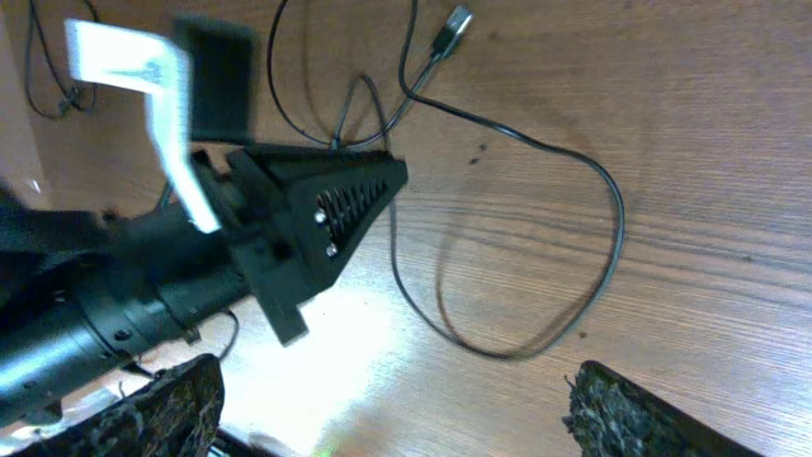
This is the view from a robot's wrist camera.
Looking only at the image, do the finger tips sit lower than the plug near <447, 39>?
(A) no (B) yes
B

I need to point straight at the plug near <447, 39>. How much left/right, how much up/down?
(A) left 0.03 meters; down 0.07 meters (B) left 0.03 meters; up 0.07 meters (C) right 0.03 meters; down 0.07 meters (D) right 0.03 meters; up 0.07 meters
D

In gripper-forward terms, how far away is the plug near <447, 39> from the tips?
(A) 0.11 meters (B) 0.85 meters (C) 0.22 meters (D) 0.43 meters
C

